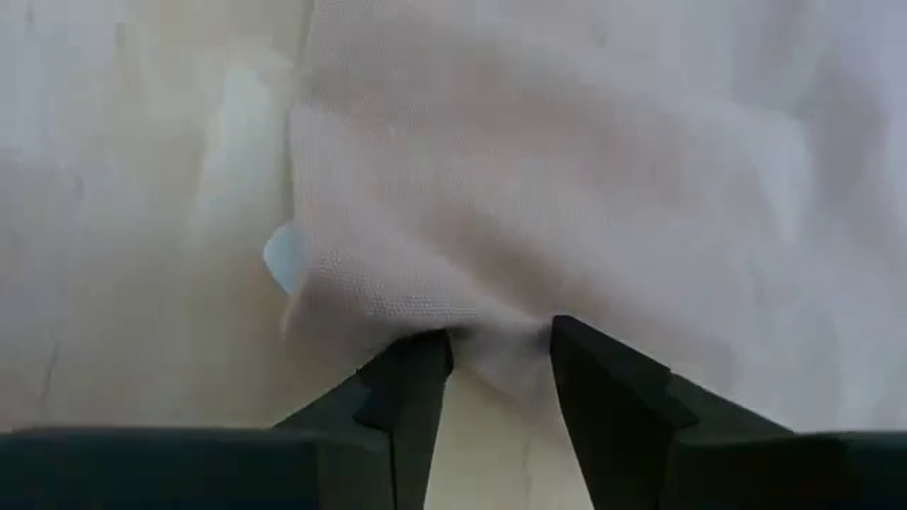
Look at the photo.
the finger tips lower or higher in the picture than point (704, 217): Lower.
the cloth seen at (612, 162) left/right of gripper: Right.
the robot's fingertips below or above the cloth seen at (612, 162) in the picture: Below.
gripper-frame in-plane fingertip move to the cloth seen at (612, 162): 1.3 inches right, then 1.5 inches up.
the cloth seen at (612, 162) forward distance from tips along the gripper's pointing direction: 1.2 inches.
